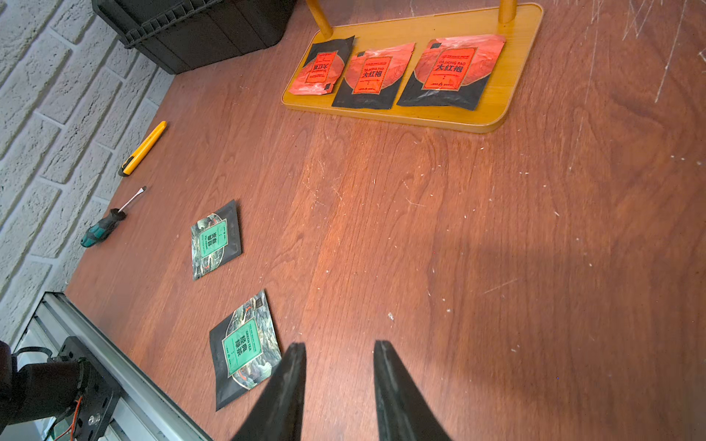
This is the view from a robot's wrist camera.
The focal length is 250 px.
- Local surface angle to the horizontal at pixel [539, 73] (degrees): 0
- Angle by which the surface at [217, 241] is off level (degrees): 4
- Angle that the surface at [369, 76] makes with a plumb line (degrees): 89
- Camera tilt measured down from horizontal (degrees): 59
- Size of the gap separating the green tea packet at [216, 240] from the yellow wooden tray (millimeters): 147
